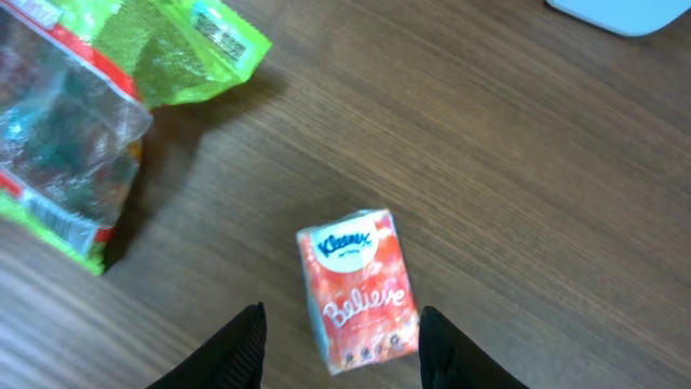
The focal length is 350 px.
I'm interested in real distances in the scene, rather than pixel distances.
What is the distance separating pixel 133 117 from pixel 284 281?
117 mm

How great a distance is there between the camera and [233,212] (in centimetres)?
20.5

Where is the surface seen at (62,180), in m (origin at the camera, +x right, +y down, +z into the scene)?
(-0.138, -0.006, 0.170)

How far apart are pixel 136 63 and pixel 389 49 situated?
0.151 metres

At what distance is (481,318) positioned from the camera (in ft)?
0.694

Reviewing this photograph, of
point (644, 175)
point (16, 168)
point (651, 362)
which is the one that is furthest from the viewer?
point (644, 175)

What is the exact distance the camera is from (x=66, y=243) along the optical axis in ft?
0.588

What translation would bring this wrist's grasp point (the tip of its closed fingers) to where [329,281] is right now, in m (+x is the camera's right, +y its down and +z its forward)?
(-0.006, 0.008, 0.077)

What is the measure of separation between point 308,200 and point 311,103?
0.062 m

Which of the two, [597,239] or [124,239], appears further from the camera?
[597,239]

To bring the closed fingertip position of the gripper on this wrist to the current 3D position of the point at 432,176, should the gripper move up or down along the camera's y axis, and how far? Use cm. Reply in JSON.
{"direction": "up", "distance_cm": 4.6}

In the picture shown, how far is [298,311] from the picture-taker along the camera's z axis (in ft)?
0.658

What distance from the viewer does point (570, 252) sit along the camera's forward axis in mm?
225

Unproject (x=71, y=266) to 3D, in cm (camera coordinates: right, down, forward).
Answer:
(-14.9, 4.0, 19.1)

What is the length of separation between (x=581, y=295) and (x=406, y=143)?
0.485 ft

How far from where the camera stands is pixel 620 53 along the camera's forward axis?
254 mm

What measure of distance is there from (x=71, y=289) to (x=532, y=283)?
0.269 metres

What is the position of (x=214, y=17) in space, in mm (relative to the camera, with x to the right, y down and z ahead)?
(-70, -96, 190)

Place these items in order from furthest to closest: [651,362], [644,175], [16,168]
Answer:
[644,175] > [651,362] > [16,168]

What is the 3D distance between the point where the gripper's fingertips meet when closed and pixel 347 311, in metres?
0.078

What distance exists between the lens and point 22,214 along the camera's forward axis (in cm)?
18.0

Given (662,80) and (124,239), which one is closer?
(124,239)

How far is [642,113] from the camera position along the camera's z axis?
9.77 inches

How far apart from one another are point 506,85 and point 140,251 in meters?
0.254

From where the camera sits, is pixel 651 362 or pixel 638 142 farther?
pixel 638 142

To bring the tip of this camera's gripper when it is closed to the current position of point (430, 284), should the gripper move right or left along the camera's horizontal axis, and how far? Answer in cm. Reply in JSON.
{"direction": "right", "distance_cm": 5.3}

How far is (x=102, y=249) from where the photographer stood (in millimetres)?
185
